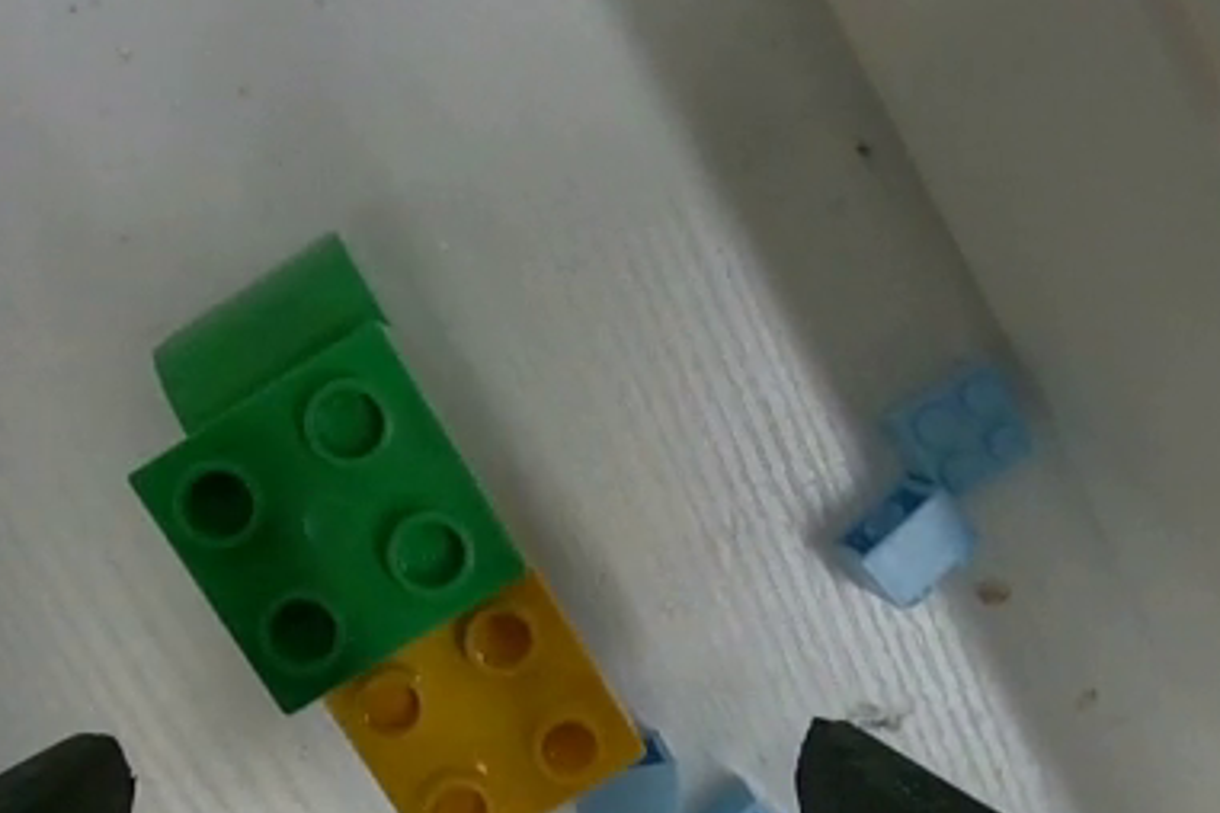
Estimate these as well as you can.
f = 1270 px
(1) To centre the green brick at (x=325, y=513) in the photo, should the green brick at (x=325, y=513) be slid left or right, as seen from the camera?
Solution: right
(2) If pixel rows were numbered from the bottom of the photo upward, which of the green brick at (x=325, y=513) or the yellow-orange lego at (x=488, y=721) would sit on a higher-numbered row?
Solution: the green brick
